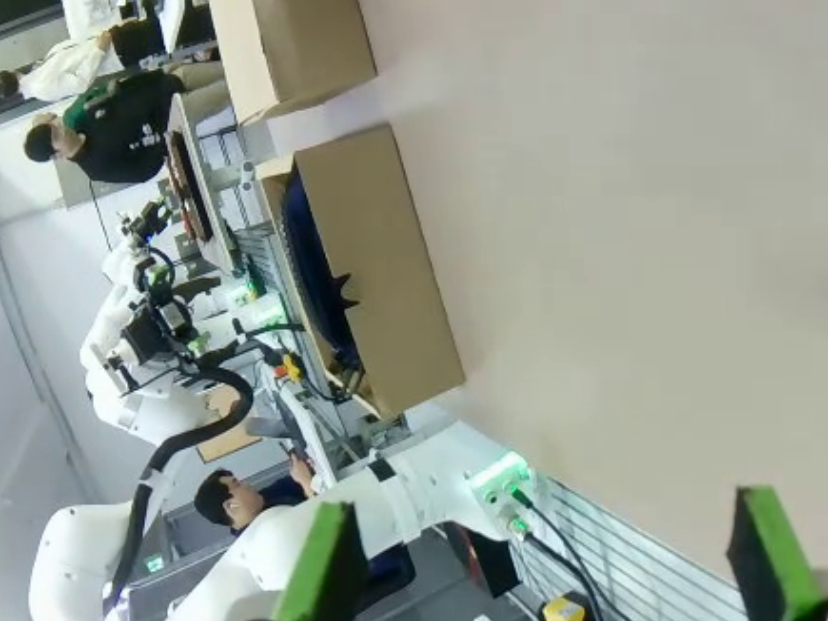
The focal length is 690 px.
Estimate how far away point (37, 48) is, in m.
4.464
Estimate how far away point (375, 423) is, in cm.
270.5
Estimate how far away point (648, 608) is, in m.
0.782
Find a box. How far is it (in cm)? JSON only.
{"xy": [362, 204], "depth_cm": 54.1}
